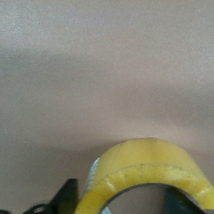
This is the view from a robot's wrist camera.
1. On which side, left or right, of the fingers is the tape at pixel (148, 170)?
From the hand's current position, the tape at pixel (148, 170) is to the right.
